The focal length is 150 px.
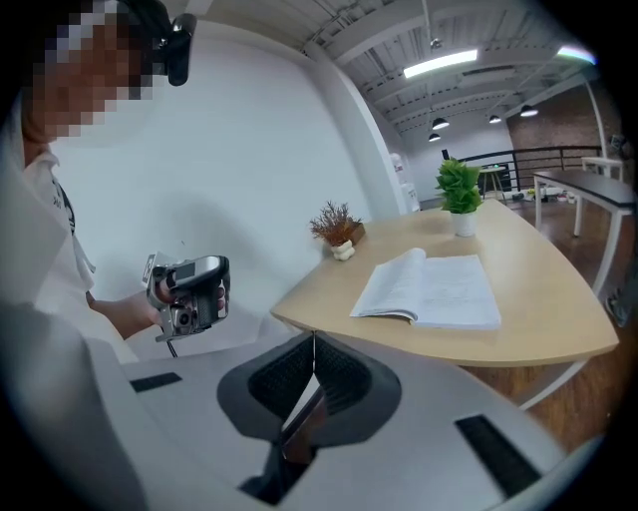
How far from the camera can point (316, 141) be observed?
98.5 centimetres

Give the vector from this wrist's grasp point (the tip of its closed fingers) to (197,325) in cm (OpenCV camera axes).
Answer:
(-19.0, 6.2, 9.1)

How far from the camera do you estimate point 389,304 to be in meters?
0.319

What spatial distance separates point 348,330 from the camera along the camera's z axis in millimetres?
354

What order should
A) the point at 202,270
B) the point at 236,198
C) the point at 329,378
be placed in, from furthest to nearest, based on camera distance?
the point at 236,198 → the point at 202,270 → the point at 329,378

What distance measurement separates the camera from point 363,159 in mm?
1402

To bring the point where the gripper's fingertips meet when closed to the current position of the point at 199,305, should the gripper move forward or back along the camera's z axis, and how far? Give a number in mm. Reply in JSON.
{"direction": "forward", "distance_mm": 89}

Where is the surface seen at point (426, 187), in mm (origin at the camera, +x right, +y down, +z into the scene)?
(3653, -2320, 4178)

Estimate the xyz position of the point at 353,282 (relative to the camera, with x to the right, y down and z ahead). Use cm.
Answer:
(13.0, 9.7, 53.3)

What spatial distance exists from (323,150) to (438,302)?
1.218 meters

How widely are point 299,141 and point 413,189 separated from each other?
201.5cm

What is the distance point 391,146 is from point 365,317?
570.2cm

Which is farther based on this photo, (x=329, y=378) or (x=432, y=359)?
(x=432, y=359)

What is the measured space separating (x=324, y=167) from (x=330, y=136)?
1.469 feet

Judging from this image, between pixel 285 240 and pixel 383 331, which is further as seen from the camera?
pixel 285 240

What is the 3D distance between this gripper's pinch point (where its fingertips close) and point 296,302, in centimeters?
49.3

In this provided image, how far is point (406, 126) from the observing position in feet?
11.568

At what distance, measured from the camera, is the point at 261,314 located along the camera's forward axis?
0.582 m

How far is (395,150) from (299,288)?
563.9cm

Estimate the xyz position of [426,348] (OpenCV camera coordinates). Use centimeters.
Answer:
(20.7, 17.6, 22.4)

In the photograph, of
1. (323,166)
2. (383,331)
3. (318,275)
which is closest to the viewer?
(383,331)

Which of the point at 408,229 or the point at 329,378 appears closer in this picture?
the point at 329,378

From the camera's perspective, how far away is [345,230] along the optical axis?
26.72 inches

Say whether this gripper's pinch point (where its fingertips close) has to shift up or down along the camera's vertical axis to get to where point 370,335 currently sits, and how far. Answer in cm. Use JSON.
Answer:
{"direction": "down", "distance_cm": 13.0}

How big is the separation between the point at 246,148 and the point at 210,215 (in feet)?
1.249

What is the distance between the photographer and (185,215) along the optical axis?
1.343 feet

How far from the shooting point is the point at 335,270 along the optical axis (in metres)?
0.679
